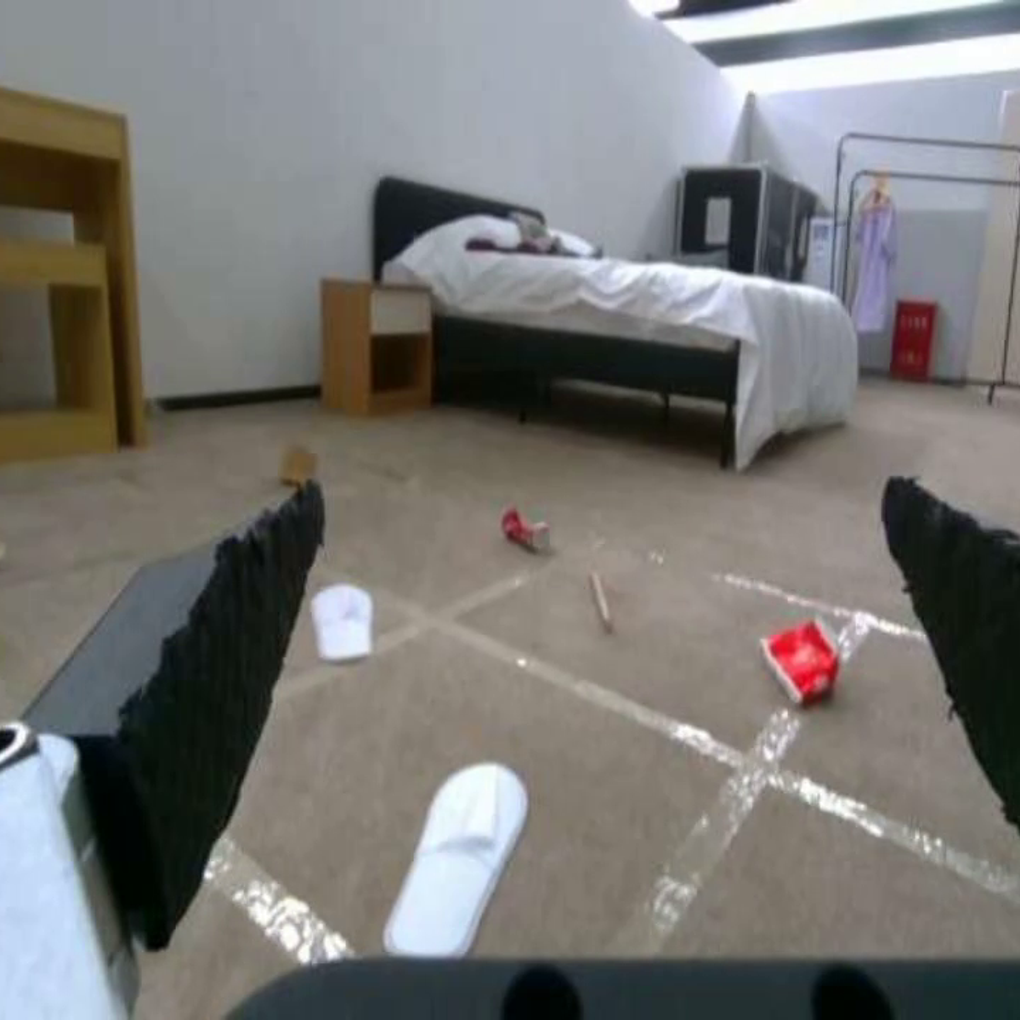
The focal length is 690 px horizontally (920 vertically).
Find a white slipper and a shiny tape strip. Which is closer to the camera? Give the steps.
White slipper: pixel (476, 816), depth ~ 79.5 cm
Shiny tape strip: pixel (802, 788), depth ~ 90.4 cm
Comparison: 79.5 < 90.4
Closer: white slipper
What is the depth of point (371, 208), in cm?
350.1
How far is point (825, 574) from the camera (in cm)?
162.3
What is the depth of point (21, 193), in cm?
221.7
